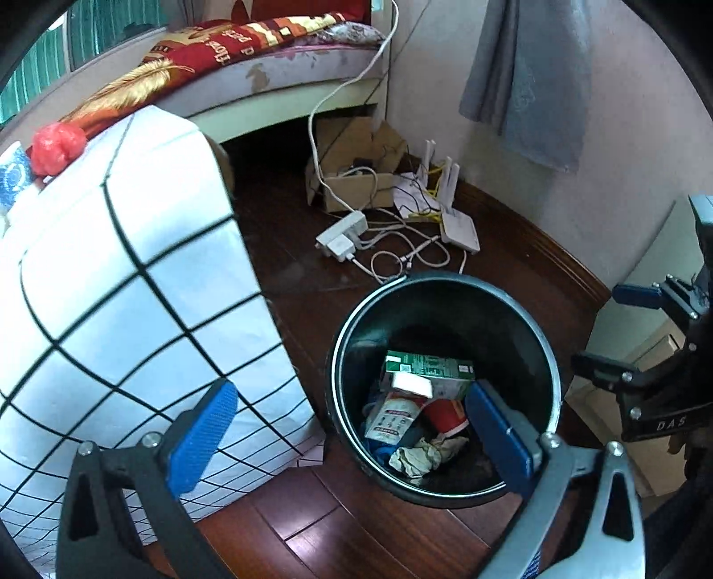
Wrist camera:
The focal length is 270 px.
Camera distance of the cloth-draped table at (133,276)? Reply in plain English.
It's 0.070 m away.
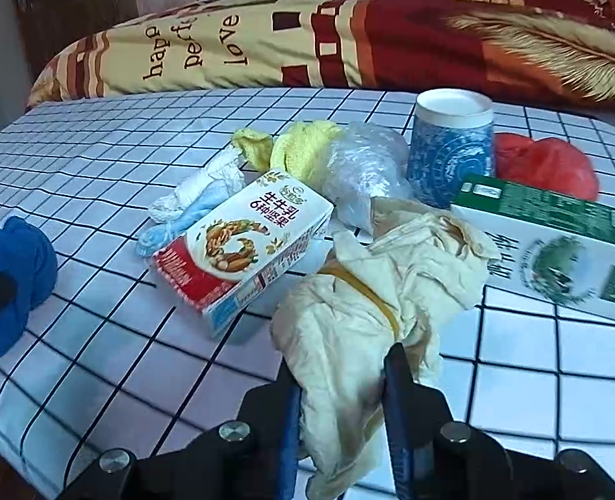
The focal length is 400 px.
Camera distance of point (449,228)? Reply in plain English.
It's 0.124 m away.
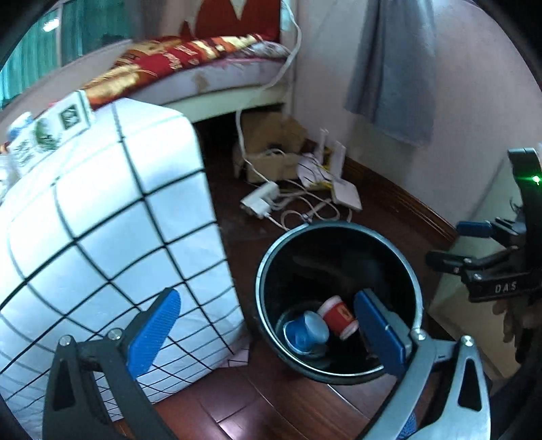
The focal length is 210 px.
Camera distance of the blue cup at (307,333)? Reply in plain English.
It's 0.332 m away.
